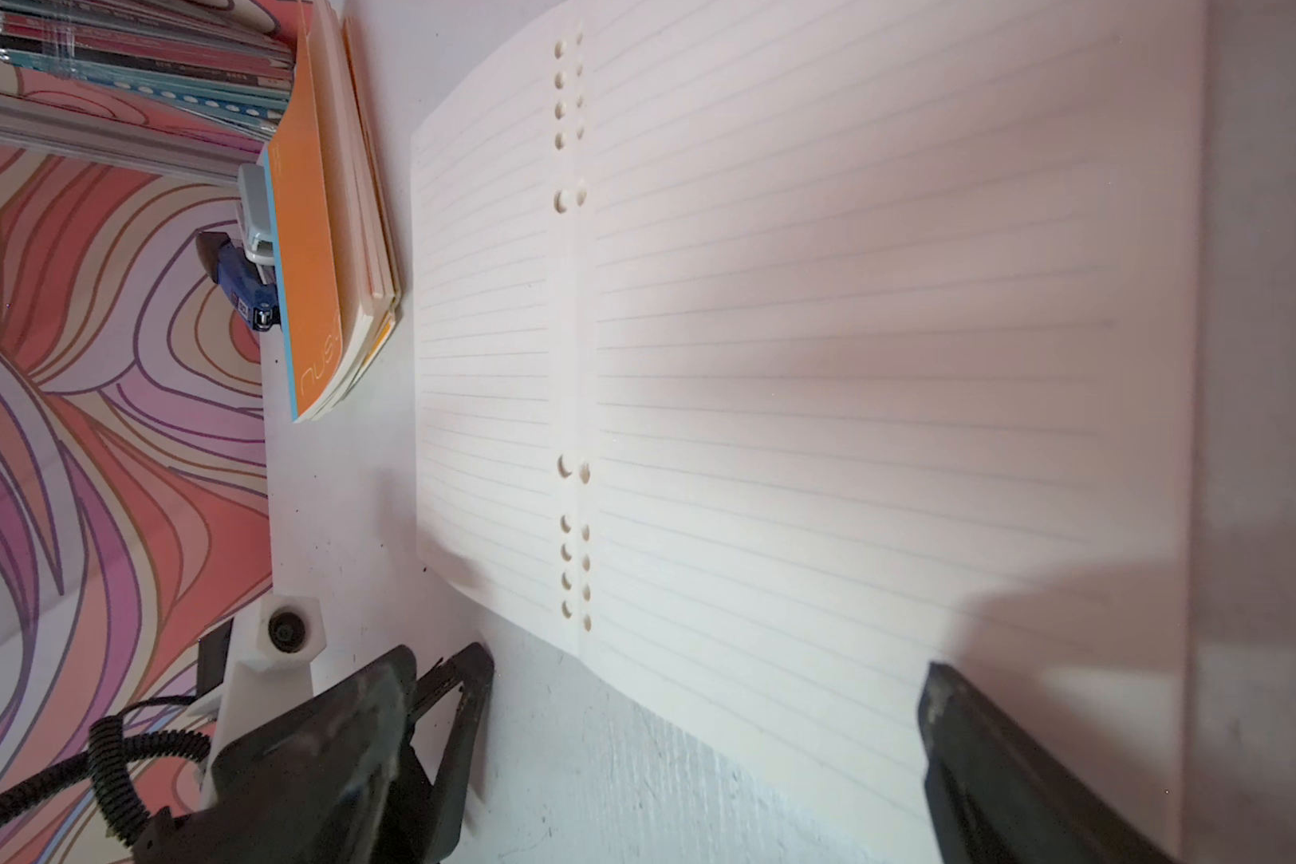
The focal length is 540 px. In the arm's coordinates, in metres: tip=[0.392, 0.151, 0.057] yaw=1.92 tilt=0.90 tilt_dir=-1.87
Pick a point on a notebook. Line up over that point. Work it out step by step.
Notebook: pixel (340, 290)
Spot straight below the gripper: (801, 627)
Error right in the image ≈ -0.279 m
Error up in the image ≈ 0.109 m
Image right, in the arm's axes = (cos(yaw), sin(yaw)) = (cos(1.92), sin(1.92)) = (-0.342, 0.940)
Image up, in the arm's axes = (-sin(yaw), cos(yaw)) = (-0.940, -0.342)
Move = error right × image right + error up × image up = -0.279 × (-0.342, 0.940) + 0.109 × (-0.940, -0.342) = (-0.007, -0.300) m
New position = tip + move = (0.392, 0.151) + (-0.007, -0.300) = (0.385, -0.149) m
Length of the move = √((-0.007)² + (-0.300)²) = 0.300 m
Lined up before the move (within 0.02 m)? 0.300 ≥ 0.02, so no
